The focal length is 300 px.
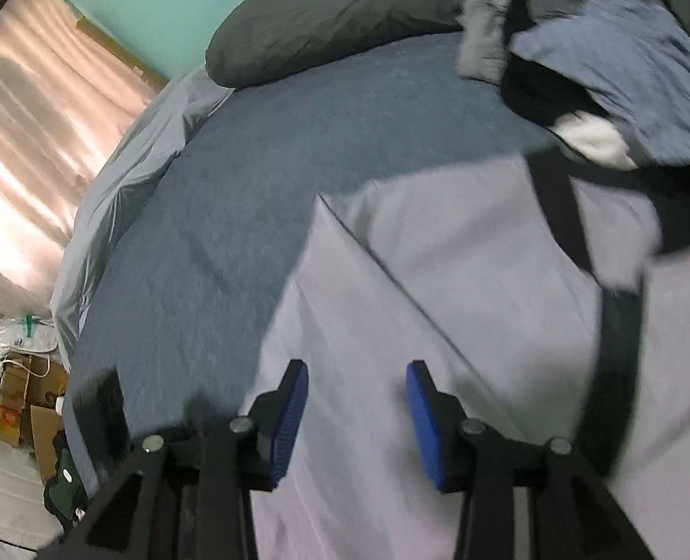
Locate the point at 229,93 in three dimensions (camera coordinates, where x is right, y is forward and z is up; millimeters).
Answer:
(-388, 809, 621)

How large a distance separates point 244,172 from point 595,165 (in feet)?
1.66

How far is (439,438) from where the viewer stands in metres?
0.07

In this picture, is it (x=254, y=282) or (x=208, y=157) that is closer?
(x=254, y=282)

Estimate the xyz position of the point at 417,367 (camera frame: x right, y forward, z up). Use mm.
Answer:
(28, 111, -34)

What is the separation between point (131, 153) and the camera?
2.712 feet

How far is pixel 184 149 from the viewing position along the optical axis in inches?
30.27

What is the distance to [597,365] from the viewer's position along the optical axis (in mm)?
134

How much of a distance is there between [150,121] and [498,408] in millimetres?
1389

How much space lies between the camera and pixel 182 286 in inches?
16.39

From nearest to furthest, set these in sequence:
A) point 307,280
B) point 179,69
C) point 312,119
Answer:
point 307,280, point 312,119, point 179,69

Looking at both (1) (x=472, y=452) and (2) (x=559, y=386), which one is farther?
(2) (x=559, y=386)

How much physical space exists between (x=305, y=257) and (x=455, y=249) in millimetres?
117

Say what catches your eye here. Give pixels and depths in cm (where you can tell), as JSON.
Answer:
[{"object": "black collar", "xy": [683, 215]}, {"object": "shirt", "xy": [457, 274], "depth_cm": 20.6}, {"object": "long dark pillow", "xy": [334, 18]}, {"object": "curtain", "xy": [39, 102]}]

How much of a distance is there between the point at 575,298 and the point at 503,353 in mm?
67

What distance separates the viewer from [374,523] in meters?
0.14

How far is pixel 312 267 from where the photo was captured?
0.23m

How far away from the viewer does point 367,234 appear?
253 mm
